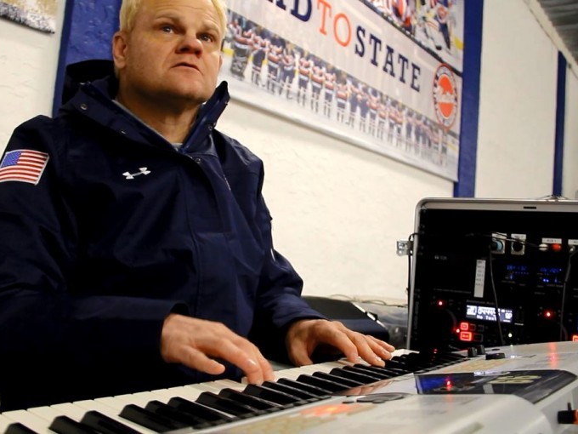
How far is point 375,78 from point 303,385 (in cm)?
277

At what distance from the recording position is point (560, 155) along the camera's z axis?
728cm

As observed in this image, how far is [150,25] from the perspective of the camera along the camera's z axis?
1.12 metres

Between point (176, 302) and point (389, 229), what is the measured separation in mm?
2845

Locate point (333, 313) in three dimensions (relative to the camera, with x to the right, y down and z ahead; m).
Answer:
(0.14, 0.30, 1.81)

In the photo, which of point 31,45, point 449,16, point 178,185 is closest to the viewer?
point 178,185

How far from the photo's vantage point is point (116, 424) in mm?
438

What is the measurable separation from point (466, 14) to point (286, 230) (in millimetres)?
2667

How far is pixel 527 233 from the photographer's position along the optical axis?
142cm

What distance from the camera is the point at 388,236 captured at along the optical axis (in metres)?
3.46

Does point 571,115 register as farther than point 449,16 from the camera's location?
Yes

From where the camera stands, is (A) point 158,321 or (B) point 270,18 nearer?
(A) point 158,321

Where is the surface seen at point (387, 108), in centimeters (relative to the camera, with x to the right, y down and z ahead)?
(55, -61, 332)

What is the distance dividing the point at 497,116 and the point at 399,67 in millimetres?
2050

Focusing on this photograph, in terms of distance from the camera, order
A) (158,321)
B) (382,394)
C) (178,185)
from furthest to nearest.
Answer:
(178,185) > (158,321) > (382,394)

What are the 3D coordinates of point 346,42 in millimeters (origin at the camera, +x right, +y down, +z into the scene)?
(286, -871, 2957)

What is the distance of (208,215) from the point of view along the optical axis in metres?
1.04

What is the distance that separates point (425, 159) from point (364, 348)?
3.02 metres

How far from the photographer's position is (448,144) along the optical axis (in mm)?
4114

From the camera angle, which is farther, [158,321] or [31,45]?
[31,45]

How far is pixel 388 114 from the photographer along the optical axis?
3.32 metres

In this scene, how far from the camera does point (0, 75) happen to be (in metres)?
1.51

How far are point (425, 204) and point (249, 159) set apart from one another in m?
0.50
